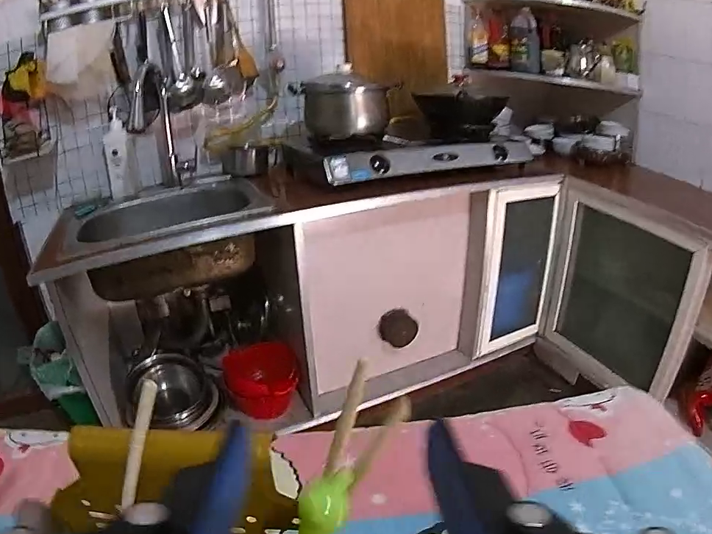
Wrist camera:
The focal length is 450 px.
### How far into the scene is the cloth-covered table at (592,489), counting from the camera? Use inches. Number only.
12.1

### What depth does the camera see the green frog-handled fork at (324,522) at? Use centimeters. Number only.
15.7

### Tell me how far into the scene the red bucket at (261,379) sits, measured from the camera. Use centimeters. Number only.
128.3

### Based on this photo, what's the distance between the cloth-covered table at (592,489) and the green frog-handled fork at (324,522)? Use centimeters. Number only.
27.0

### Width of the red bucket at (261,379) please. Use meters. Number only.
0.214

